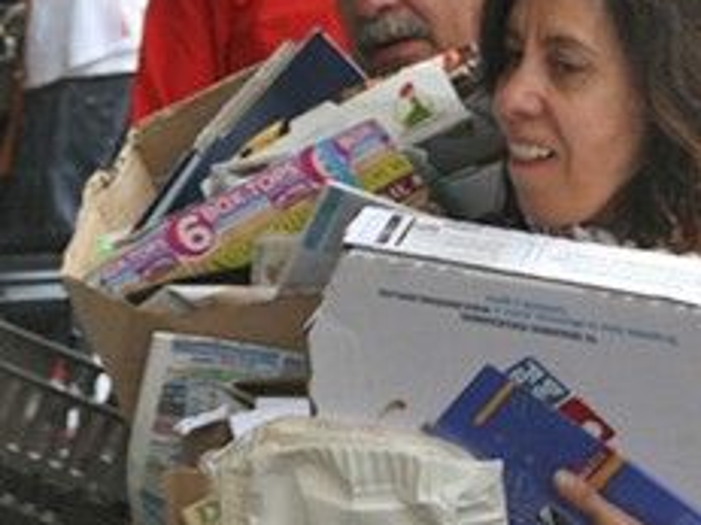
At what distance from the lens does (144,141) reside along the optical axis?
13.7 feet

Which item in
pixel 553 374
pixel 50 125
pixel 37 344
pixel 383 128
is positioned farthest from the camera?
pixel 50 125

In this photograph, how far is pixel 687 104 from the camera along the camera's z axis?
3.24 m

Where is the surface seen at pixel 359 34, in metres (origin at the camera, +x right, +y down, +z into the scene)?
(0.01, -0.26, 4.28)

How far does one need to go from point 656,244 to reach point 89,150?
17.8 ft

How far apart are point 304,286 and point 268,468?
16.6 inches

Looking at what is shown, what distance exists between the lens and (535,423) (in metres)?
3.08

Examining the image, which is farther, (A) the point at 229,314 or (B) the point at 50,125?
(B) the point at 50,125

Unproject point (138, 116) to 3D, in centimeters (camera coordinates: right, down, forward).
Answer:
(-30, -20, 515)

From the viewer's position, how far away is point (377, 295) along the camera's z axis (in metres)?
3.10

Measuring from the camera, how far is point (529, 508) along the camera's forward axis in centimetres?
312

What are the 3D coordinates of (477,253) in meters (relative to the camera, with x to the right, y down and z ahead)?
(0.11, -0.01, 3.07)

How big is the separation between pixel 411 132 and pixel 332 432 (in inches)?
23.1

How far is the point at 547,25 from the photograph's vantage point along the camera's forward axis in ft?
10.8

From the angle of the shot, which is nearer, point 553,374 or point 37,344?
point 553,374

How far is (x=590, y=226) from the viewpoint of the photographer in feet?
10.8

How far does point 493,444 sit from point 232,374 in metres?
0.55

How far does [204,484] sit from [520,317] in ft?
1.83

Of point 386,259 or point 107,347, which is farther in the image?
point 107,347

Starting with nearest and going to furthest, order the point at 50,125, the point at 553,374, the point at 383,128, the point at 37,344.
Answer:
the point at 553,374 → the point at 383,128 → the point at 37,344 → the point at 50,125

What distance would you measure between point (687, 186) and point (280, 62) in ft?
2.81

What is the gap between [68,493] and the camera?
4.07m

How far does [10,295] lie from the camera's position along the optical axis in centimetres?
516
